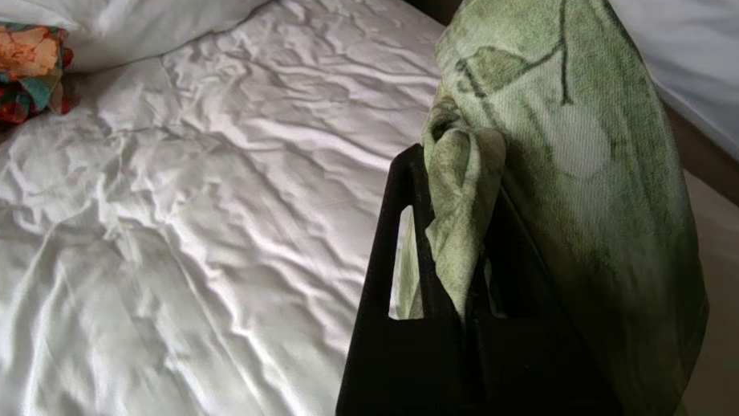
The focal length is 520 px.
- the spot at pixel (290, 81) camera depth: 78.2 cm.
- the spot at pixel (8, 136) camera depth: 71.2 cm.
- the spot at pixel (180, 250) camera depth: 56.7 cm.
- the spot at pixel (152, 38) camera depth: 82.6 cm.
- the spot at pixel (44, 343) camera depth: 49.0 cm.
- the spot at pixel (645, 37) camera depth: 109.6 cm.
